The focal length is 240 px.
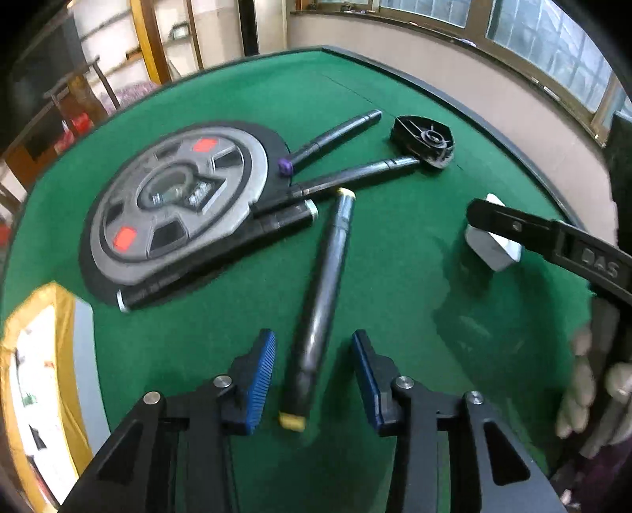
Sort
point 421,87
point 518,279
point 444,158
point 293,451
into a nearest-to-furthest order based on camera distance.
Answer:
point 293,451 < point 518,279 < point 444,158 < point 421,87

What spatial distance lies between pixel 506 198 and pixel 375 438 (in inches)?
9.87

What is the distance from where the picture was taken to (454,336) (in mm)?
126

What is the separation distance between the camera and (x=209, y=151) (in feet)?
0.667

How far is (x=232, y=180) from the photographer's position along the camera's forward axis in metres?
0.182

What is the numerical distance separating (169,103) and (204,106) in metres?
0.112

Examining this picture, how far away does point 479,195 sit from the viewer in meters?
0.181

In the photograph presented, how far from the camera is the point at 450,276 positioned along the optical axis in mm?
144

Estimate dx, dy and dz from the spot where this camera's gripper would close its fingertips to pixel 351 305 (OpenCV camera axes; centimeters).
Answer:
(2.3, -1.5, 0.6)

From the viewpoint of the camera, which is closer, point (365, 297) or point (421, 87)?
point (365, 297)

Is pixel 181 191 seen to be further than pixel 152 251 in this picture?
Yes

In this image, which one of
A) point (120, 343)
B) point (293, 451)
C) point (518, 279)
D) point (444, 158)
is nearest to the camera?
point (293, 451)

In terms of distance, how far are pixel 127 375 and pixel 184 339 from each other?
0.054 metres

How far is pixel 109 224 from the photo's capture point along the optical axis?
0.167 m

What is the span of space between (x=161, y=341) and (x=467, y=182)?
0.929ft

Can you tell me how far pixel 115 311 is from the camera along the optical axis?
0.431 feet

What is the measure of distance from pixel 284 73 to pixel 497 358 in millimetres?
484

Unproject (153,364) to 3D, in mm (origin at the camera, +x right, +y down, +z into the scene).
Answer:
(-97, 57, 117)

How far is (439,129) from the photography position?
18.9 centimetres

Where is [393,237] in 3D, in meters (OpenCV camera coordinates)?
(0.055, -0.023, 0.157)

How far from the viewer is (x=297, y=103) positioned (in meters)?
0.251

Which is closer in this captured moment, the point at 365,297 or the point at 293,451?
the point at 293,451

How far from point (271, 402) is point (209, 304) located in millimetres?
68

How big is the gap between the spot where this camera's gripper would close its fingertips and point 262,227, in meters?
0.069

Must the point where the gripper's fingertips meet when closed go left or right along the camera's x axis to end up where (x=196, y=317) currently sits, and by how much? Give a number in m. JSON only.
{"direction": "left", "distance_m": 0.069}

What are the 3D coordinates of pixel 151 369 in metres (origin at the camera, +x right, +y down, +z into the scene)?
(-0.098, 0.060, 0.116)

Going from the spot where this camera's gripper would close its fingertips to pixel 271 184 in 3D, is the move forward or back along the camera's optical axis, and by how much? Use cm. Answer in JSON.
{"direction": "forward", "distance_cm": 4.8}
